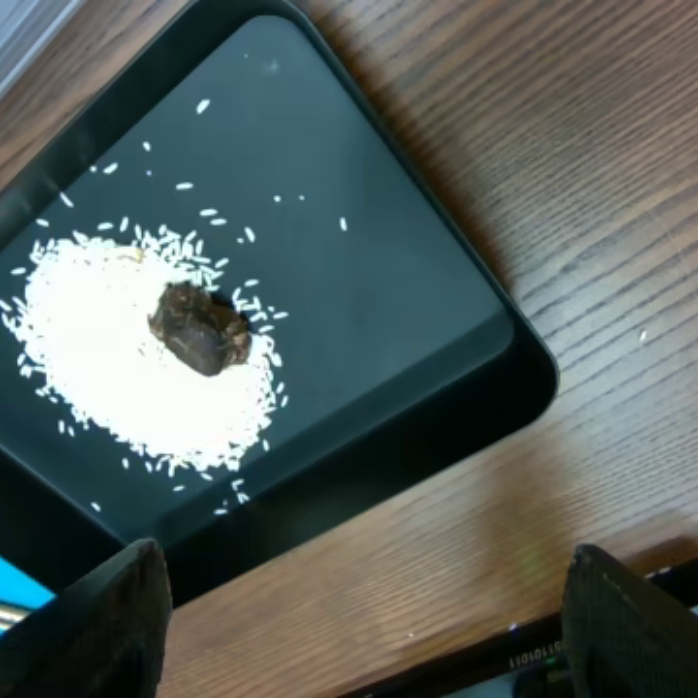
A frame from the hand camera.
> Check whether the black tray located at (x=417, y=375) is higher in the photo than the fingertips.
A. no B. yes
B
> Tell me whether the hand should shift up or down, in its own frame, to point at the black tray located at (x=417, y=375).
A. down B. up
A
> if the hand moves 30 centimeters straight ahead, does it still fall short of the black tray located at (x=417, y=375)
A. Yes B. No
B
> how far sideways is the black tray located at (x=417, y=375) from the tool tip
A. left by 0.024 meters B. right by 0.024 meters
B
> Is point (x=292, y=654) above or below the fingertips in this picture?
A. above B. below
B
